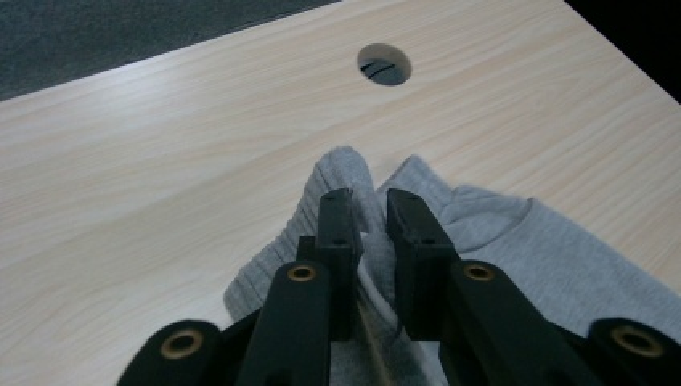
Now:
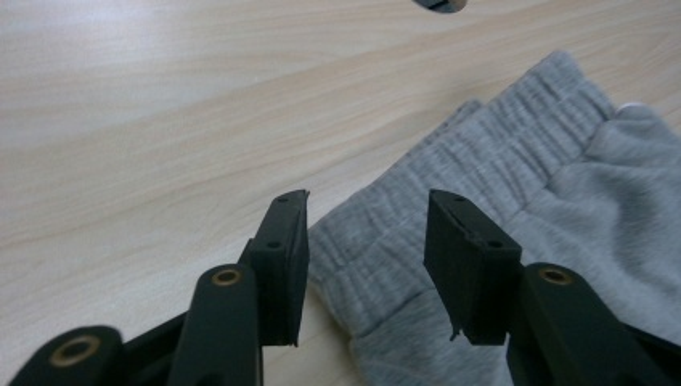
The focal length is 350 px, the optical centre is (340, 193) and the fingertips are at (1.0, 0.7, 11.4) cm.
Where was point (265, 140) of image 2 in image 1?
[263, 201]
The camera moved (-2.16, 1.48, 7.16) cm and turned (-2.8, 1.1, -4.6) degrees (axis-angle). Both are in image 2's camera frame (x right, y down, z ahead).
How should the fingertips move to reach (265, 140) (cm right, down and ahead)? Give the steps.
Match in image 1: (263, 201)
Lens distortion: small
Without the rotation = (263, 201) rotated by (2.8, -1.1, 4.6) degrees = (256, 177)
Shift in y = 177 - 140 = 37 px
Pixels from centre = 177 - 193 = -16 px
Depth = (focal length * move down - pixels from centre * move ahead) / shift = (350 * 1.48 - (-16) * 7.16) / 37 = (518 - (-114.56)) / 37 = 632.56 / 37 = 17.1 cm
Right of the camera = (x - centre x) * depth / focal length = (265 - 340) * 17.1 / 350 = -3.7 cm
Down from the camera = (y - centre y) * depth / focal length = (140 - 193) * 17.1 / 350 = -2.6 cm
From the fingertips = (right, down, depth) - fingertips = (-3.7, -2.6, 17.1) - (1.0, 0.7, 11.4) = (-4.7, -3.3, 5.7) cm
Is that point where the fingertips would close? no
